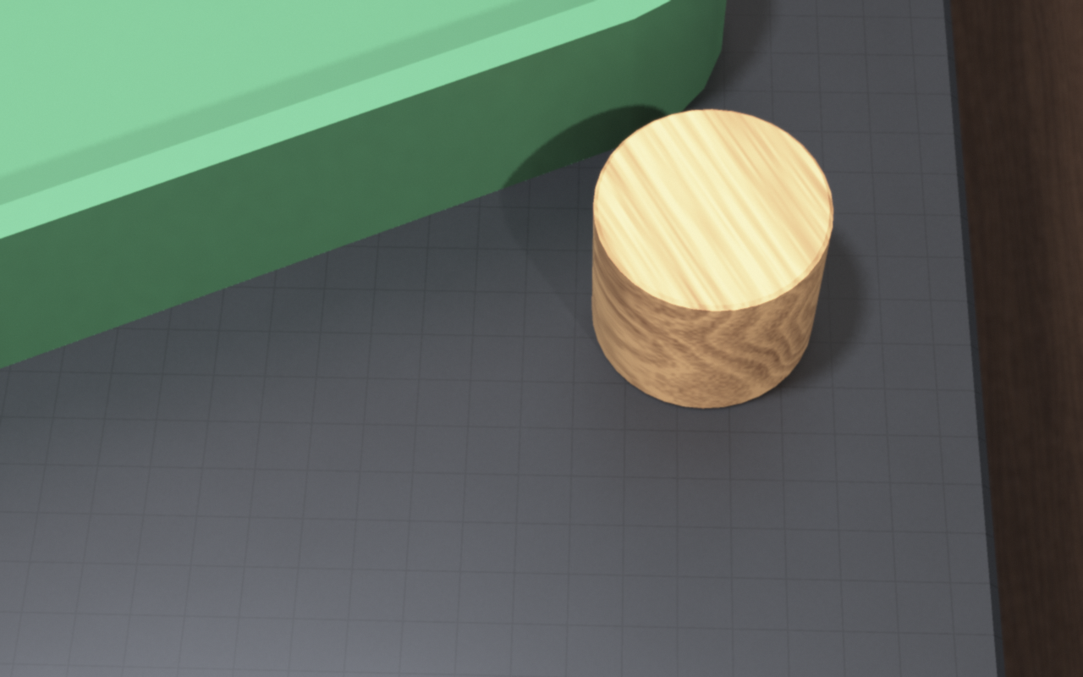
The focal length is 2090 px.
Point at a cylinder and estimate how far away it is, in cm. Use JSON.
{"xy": [708, 256], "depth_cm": 39.6}
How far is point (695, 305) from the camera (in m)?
0.39
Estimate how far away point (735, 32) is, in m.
0.47
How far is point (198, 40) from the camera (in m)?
0.47
